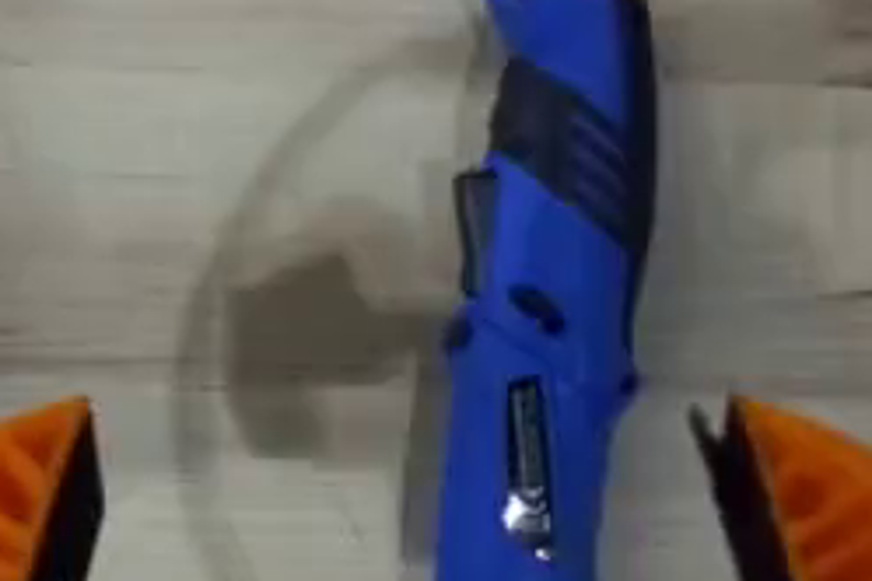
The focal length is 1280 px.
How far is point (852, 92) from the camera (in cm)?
37.2
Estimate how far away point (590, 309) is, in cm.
34.3
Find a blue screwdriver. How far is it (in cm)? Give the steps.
Location: (558, 194)
Endpoints: (451, 365), (636, 378)
Size in the image = sqrt((636 - 451)^2 + (378 - 365)^2) = 185 px
Actual size: about 5.1 cm
Distance = focal length * actual size / size in the image = 1280 * 5.1 / 185 = 35.3 cm
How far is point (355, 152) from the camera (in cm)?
37.5
